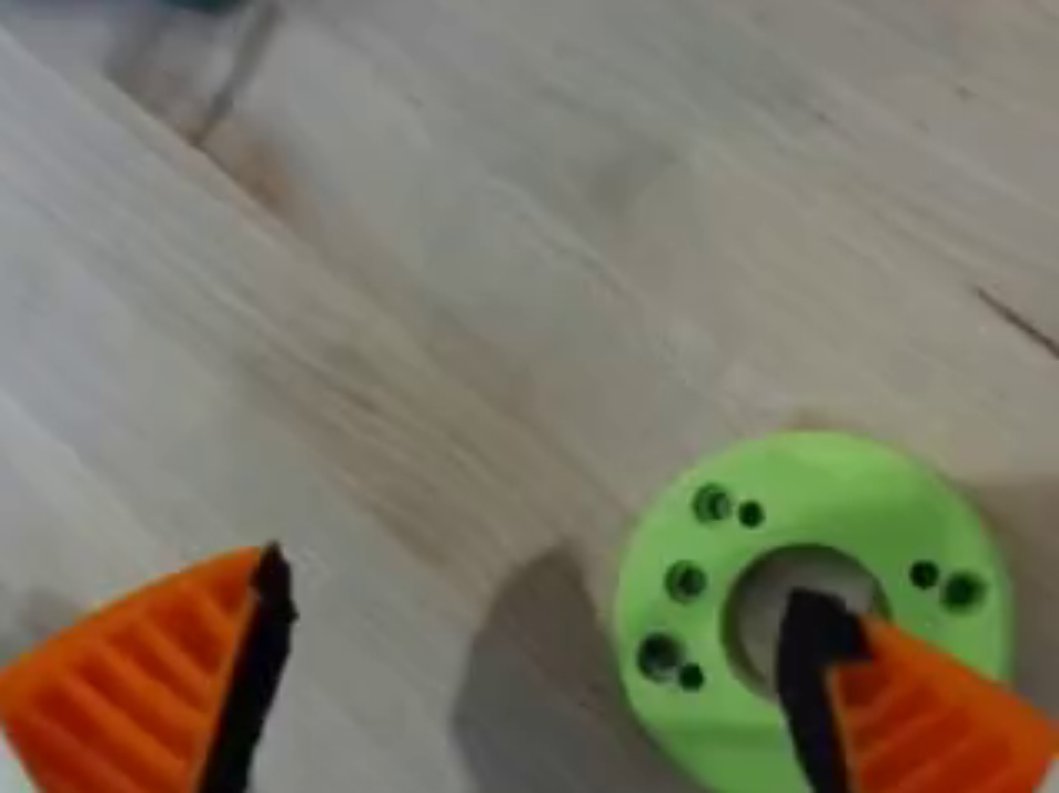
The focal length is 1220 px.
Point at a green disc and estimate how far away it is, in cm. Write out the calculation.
Location: (767, 528)
Endpoints: (640, 718), (960, 495)
Apparent size = √((960 − 640)² + (718 − 495)²) = 390 px
Real size ≈ 8.7 cm
Distance from the camera = focal length × real size / apparent size = 1220 × 8.7 / 390 = 27.2 cm
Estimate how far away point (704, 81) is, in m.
0.301
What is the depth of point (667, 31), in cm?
30.4
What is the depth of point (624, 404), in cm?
30.6
